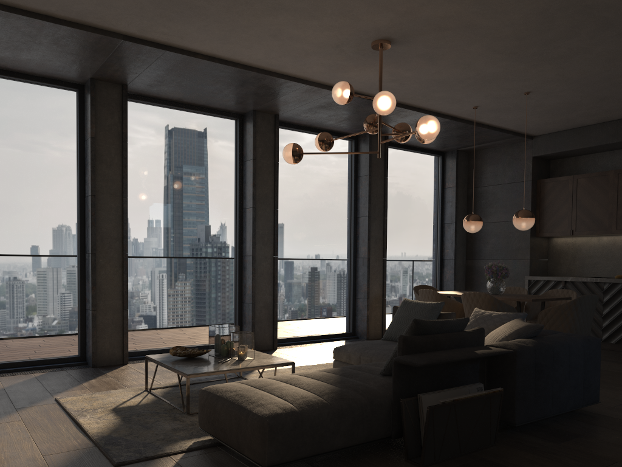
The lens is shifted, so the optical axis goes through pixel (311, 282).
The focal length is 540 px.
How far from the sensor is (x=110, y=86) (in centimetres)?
567

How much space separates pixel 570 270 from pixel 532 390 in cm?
525

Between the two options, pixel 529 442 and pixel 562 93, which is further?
pixel 562 93

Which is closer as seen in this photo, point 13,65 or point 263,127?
point 13,65

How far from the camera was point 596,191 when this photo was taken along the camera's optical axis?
747cm

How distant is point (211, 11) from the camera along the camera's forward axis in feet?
13.6

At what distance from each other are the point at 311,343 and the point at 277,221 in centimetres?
179

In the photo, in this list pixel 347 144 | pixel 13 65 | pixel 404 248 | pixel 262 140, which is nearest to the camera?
pixel 13 65

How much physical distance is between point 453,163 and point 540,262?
7.00ft

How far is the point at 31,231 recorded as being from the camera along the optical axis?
554cm

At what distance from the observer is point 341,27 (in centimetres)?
439

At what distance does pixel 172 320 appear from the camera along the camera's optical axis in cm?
644

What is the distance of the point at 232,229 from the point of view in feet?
22.5

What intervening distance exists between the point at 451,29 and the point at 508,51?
772 millimetres

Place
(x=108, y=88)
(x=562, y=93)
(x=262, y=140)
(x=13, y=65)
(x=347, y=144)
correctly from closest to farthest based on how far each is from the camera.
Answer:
(x=13, y=65), (x=108, y=88), (x=562, y=93), (x=262, y=140), (x=347, y=144)

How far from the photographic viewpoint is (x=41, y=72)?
17.6ft

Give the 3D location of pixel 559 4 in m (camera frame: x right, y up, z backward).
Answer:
(1.84, 2.06, -3.98)

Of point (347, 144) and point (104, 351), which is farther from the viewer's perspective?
point (347, 144)

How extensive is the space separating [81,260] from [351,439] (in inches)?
158

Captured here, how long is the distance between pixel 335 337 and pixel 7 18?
5388 mm

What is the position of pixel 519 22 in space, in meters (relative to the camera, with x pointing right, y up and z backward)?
(1.66, 2.07, -4.27)

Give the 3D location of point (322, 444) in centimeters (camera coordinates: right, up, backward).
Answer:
(6, -88, -292)

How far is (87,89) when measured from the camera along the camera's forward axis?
5.63m
